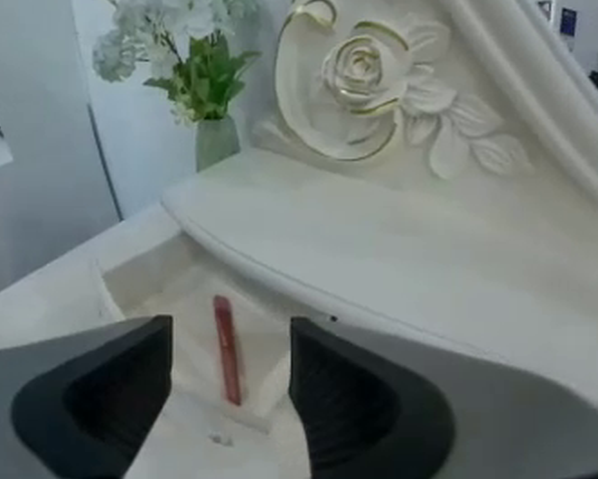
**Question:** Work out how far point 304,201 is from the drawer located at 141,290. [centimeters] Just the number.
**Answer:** 15.5

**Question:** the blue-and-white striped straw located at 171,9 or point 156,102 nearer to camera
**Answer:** No blue-and-white striped straw visible.

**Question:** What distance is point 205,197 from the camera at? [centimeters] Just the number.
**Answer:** 21.5

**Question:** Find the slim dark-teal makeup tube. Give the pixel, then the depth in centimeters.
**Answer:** Not in this picture.

